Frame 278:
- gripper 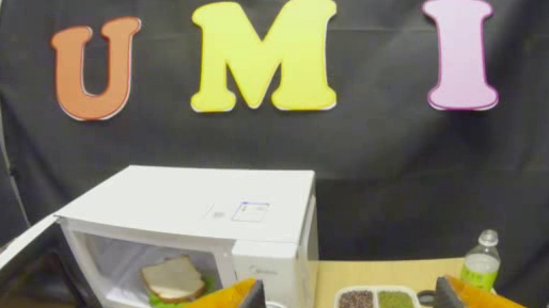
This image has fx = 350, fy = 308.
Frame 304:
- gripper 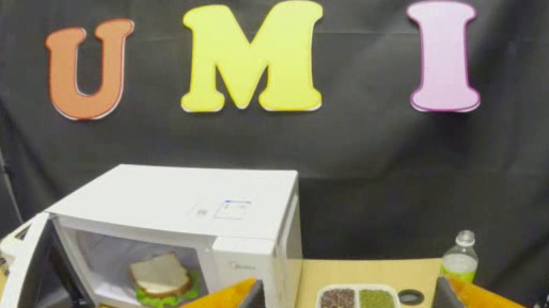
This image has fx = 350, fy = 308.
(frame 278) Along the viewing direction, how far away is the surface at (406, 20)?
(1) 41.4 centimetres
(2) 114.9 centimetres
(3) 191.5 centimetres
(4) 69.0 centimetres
(4)
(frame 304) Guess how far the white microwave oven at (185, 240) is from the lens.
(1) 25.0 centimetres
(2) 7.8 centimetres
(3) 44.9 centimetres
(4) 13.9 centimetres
(3)
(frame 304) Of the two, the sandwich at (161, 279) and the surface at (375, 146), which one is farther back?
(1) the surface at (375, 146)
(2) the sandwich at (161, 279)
(1)
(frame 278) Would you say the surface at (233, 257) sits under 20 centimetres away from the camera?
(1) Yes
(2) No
(2)
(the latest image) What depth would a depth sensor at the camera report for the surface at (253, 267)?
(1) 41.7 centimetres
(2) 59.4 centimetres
(1)
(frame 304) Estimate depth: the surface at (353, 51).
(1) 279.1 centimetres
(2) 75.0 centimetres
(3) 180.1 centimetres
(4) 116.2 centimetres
(2)
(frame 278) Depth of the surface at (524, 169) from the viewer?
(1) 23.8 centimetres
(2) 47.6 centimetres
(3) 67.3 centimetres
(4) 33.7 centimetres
(3)
